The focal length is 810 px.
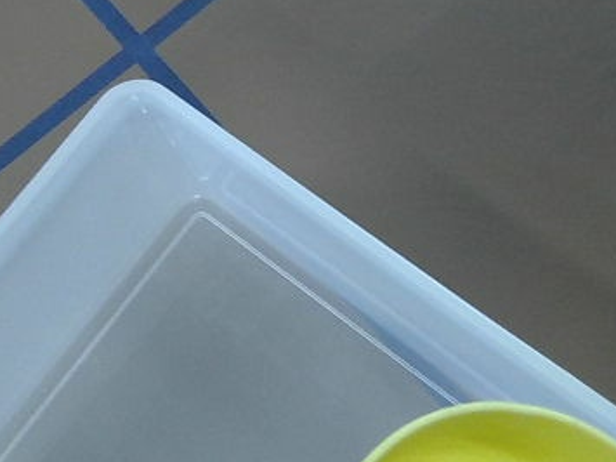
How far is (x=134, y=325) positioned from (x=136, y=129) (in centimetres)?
10.0

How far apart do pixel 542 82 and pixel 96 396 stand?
22.8 cm

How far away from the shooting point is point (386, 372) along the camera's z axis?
322mm

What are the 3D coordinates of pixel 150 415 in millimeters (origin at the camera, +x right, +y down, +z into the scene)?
(-63, 73, 324)

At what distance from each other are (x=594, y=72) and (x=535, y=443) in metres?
0.200

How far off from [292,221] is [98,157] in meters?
0.069

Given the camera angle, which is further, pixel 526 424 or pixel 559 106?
pixel 559 106

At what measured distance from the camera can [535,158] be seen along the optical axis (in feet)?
1.116

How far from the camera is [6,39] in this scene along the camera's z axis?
1.213 ft

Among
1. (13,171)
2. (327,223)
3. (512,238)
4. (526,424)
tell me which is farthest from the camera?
(13,171)

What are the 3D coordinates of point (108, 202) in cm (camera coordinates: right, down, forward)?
(-7.1, -1.0, 28.3)

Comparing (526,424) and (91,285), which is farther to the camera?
(91,285)

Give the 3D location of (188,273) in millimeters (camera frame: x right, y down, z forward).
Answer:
(-50, 18, 337)

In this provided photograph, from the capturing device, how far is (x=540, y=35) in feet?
1.157

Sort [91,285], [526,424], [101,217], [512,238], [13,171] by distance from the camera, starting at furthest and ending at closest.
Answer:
[13,171], [512,238], [91,285], [101,217], [526,424]

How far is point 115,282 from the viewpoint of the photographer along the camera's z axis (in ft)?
1.086

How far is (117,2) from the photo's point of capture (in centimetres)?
37.0

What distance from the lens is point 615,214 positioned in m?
0.333

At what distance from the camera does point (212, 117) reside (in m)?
0.355

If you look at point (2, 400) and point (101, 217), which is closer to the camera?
point (101, 217)

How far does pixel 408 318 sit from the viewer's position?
29.3cm

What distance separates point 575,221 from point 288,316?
0.400 ft

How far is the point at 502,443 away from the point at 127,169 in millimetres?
152
